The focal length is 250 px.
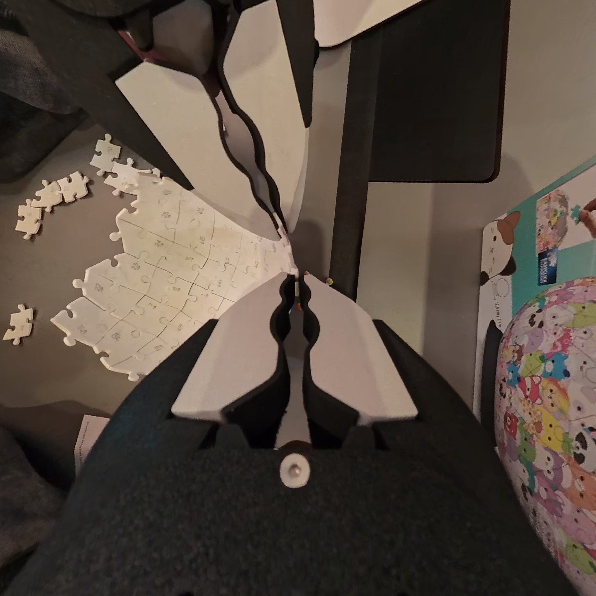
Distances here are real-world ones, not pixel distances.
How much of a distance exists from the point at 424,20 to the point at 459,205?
15.9cm

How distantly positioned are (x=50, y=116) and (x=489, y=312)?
1.370 ft

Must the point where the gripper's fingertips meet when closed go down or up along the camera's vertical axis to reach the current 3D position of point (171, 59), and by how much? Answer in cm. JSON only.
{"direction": "up", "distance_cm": 8.7}

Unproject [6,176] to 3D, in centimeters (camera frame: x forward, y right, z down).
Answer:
(25.4, -29.6, -12.3)

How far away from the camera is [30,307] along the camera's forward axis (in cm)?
25.0

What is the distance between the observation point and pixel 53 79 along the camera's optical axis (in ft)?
0.609

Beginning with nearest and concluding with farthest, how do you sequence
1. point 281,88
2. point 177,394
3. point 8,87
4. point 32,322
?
point 177,394 < point 281,88 < point 8,87 < point 32,322

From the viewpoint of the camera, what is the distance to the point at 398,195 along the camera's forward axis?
0.199 metres

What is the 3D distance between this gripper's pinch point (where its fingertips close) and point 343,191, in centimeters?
10.8

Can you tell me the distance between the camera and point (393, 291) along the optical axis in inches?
7.67

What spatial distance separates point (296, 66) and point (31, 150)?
1.018 ft

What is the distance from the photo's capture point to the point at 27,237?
0.831ft

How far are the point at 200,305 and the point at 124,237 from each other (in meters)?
0.070

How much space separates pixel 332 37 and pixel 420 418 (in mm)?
295

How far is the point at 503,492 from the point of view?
5.0 cm

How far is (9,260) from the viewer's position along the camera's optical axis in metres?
0.259

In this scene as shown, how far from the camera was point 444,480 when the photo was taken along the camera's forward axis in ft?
0.159

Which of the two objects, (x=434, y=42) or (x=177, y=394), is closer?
(x=177, y=394)

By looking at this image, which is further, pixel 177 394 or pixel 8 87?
pixel 8 87

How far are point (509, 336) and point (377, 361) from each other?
12.0cm

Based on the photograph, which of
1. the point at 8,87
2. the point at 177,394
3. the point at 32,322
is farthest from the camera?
the point at 32,322

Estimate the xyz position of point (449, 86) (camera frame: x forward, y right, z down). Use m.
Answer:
(0.199, 0.120, -0.168)

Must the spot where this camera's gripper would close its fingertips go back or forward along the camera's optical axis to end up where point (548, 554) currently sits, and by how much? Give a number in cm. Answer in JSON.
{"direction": "back", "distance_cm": 10.0}

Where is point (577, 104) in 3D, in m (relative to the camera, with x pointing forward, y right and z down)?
(0.182, 0.203, -0.141)

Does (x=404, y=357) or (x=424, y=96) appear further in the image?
(x=424, y=96)

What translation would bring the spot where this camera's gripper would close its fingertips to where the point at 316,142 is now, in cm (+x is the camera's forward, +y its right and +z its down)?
(7.1, 1.6, -12.3)

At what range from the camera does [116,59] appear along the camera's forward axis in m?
0.082
